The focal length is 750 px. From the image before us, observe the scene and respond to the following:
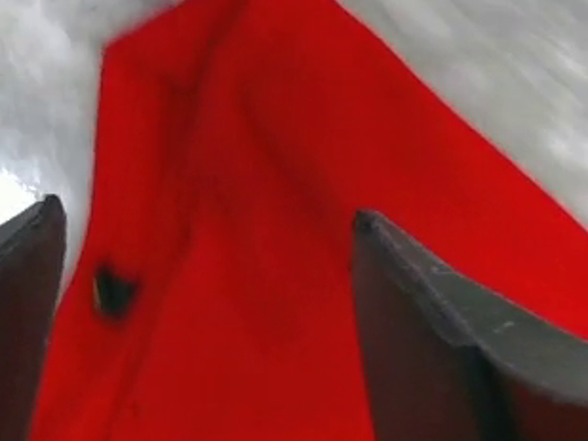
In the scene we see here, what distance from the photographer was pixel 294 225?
0.836 ft

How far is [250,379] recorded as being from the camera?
273mm

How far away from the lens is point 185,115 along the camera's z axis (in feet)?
0.787

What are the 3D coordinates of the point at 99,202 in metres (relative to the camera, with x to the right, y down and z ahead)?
(-0.064, -0.006, 0.244)

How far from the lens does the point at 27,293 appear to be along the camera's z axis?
123 millimetres

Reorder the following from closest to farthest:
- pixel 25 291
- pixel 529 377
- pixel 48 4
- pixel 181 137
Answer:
pixel 529 377 → pixel 25 291 → pixel 48 4 → pixel 181 137

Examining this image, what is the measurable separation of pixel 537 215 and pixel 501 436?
21.6 cm

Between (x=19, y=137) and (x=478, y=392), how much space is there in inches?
7.62

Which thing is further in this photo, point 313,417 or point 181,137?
point 313,417

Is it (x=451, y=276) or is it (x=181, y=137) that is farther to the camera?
(x=181, y=137)

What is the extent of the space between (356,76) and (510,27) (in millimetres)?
57

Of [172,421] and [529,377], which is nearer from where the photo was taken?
[529,377]

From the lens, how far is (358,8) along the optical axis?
0.241 m

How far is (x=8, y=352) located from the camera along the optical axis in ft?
0.378

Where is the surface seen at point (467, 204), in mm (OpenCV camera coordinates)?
(60, -6, 264)

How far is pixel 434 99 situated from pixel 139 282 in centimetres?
11.8

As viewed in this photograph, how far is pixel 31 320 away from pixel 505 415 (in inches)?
3.38

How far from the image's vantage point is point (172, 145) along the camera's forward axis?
0.796 feet

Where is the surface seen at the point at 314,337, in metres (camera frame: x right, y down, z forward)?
(0.007, 0.041, 0.271)

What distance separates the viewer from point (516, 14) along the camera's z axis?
0.252 m

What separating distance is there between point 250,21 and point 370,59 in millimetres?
43

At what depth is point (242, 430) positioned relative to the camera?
27.8 cm

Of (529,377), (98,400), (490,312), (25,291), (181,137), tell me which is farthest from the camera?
(98,400)
